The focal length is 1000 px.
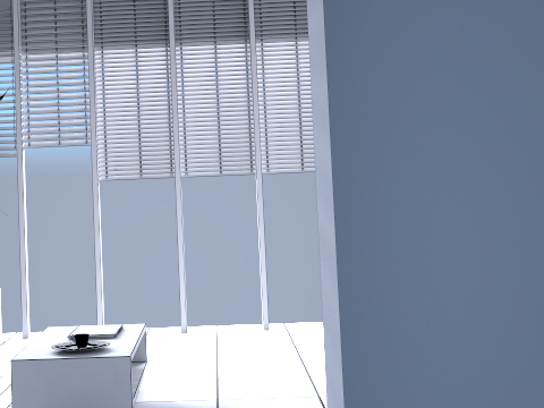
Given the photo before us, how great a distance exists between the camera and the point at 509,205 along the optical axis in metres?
2.58

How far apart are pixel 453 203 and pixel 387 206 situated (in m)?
0.17

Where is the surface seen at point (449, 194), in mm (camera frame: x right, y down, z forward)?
(442, -28, 2573)

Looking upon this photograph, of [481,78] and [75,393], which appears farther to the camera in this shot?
[75,393]

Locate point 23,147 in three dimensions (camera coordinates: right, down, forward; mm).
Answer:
(-2192, -489, 8651)

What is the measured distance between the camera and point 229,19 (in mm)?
8818

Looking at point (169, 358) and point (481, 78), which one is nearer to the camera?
point (481, 78)

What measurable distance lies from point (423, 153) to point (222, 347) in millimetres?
5586

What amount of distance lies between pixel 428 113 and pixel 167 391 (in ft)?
13.7

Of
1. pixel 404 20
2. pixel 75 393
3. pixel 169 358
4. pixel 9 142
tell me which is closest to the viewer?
pixel 404 20

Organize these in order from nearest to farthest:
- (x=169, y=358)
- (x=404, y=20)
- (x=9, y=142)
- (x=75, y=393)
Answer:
(x=404, y=20) → (x=75, y=393) → (x=169, y=358) → (x=9, y=142)

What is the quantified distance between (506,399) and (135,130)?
6.55 metres

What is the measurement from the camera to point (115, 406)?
17.8 ft

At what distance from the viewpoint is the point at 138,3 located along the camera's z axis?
8750 millimetres

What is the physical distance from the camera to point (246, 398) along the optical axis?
20.1 feet

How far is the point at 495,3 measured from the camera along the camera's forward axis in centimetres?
257

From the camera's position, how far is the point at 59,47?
29.3 ft

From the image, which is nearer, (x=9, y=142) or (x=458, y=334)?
(x=458, y=334)

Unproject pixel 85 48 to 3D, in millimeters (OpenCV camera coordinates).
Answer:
(-1664, -1390, 8751)

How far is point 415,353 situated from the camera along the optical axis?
258 cm

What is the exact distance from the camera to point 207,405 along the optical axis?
5973 mm

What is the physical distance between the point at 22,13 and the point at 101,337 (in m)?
3.85

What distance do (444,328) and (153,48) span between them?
658 centimetres
